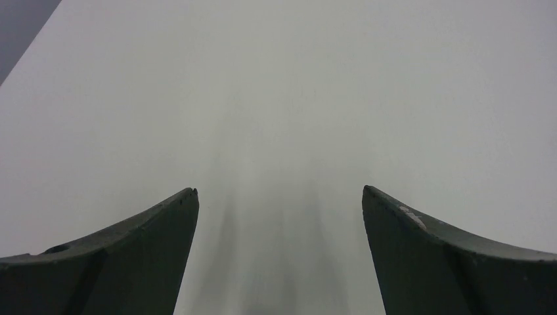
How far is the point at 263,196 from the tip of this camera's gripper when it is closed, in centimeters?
6.4

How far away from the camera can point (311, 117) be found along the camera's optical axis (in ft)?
0.80

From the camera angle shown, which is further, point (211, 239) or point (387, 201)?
point (211, 239)

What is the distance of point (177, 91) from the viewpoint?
25.7 centimetres

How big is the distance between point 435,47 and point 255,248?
0.26m

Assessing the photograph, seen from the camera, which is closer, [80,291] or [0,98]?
[80,291]

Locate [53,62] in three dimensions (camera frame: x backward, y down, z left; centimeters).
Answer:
(-27.3, -9.3, 22.3)

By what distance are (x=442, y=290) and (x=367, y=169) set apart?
5.85 inches

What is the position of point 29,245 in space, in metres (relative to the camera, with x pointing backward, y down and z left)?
(-0.202, 0.062, 0.182)

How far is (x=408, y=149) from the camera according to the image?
227 millimetres

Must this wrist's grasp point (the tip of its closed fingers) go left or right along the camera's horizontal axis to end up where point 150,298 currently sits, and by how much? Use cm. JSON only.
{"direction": "left", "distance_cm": 4.2}

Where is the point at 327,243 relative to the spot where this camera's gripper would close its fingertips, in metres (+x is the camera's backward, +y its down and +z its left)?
(-0.046, 0.040, -0.033)

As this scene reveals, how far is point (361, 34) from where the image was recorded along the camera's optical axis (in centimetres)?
29.0

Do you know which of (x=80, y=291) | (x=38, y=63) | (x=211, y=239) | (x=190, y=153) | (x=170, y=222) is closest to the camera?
(x=80, y=291)

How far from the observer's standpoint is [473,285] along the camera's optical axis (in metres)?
0.06

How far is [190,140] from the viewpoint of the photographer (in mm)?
234

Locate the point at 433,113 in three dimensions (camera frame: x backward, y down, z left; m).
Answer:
(-0.243, -0.038, -0.129)

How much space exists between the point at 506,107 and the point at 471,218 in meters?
0.12

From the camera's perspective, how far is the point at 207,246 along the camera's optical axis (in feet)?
0.64

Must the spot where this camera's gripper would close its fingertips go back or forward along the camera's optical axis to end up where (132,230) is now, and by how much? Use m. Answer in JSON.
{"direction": "back", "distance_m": 0.060}

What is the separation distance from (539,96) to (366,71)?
152mm

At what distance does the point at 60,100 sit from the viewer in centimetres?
25.2

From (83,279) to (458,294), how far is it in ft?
0.29

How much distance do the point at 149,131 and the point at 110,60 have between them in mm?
99

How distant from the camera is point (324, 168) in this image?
222 millimetres

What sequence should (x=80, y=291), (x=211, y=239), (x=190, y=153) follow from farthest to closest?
(x=190, y=153)
(x=211, y=239)
(x=80, y=291)

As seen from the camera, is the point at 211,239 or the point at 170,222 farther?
the point at 211,239
